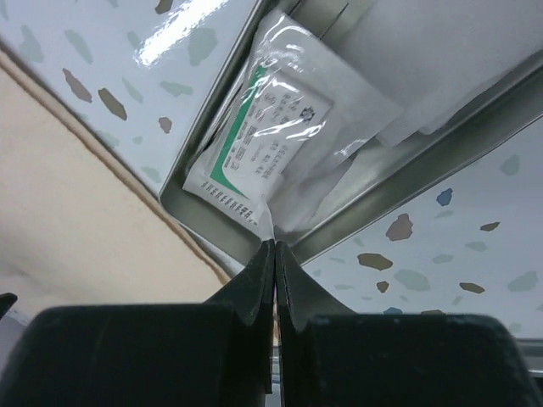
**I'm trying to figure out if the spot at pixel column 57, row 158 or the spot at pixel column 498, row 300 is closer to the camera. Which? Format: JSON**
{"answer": "spot at pixel column 498, row 300"}

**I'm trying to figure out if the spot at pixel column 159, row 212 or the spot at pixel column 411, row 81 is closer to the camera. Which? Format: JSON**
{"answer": "spot at pixel column 411, row 81"}

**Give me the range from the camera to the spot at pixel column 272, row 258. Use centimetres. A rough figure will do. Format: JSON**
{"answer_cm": 12}

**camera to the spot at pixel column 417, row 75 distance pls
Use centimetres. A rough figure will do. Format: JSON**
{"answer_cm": 13}

